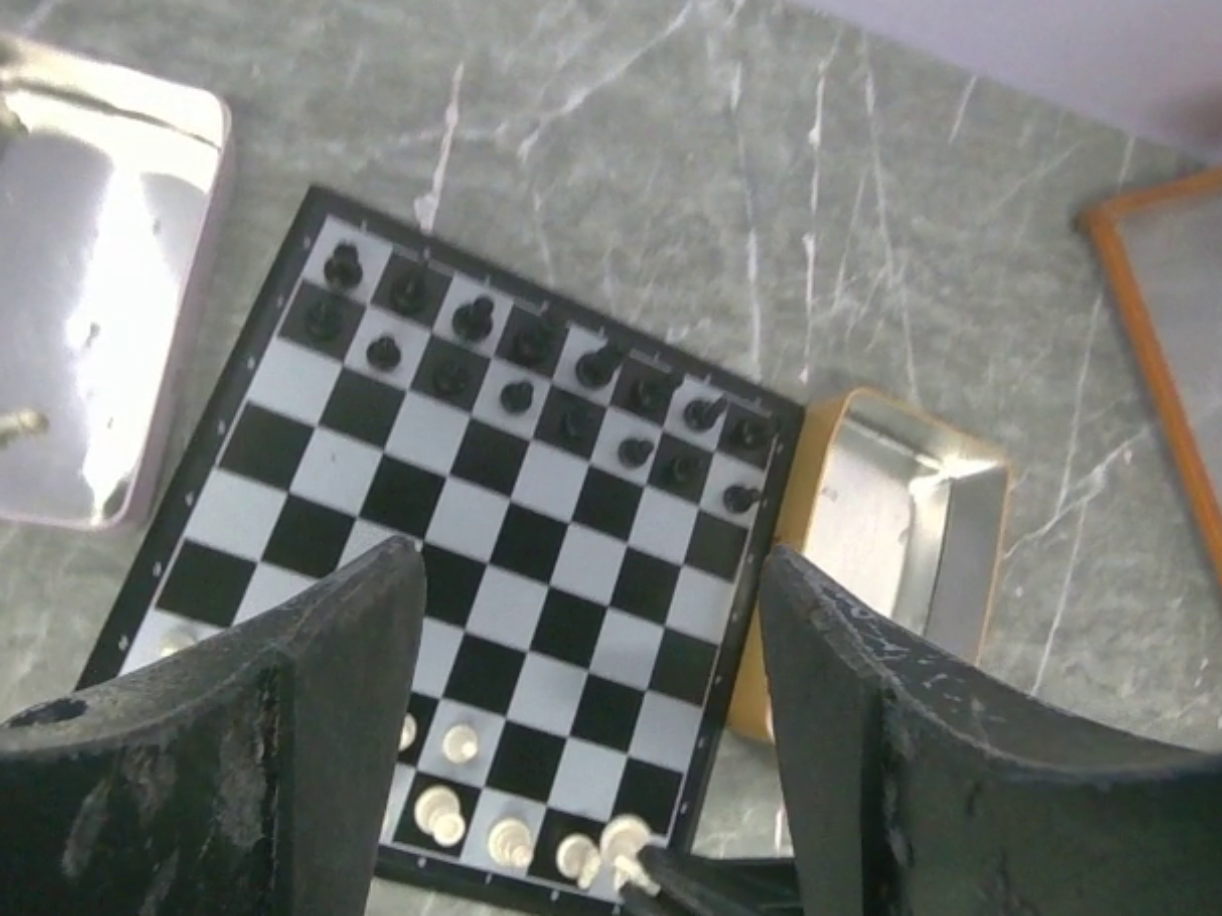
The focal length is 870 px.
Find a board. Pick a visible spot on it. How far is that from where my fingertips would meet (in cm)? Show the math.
Where the fingertips would meet: at (590, 554), depth ≈ 14.9 cm
Board: at (423, 415), depth ≈ 40.9 cm
Forward = object depth − fingertip depth = 40.9 − 14.9 = 26.0 cm
Right of the fingertips ≈ -8.9 cm
Down from the fingertips ≈ -3.5 cm
Total distance = √(forward² + right² + down²) = √(26.0² + (-8.9)² + (-3.5)²) = 27.7 cm
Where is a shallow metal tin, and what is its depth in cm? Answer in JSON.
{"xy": [21, 250], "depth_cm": 37.4}
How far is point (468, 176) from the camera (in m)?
0.456
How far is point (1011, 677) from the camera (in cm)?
52.5
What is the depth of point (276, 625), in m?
0.102
